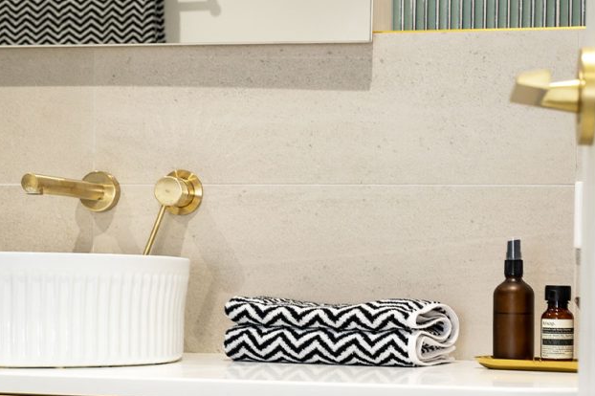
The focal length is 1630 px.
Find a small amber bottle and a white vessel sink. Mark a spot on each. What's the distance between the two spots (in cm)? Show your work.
Small amber bottle: at (514, 310), depth ≈ 194.2 cm
White vessel sink: at (8, 308), depth ≈ 181.9 cm
Difference in the image plane ≈ 59.2 cm
Depth difference = 194.2 - 181.9 = 12.3 cm
Distance = sqrt(difference in the image plane^2 + depth difference^2) = sqrt(59.2^2 + 12.3^2) = 60.5 cm
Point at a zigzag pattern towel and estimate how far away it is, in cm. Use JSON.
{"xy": [341, 332], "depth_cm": 189.8}
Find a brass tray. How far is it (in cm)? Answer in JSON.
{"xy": [527, 364], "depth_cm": 188.2}
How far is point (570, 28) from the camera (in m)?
2.053
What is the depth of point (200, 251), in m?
2.146
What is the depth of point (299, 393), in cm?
170.9
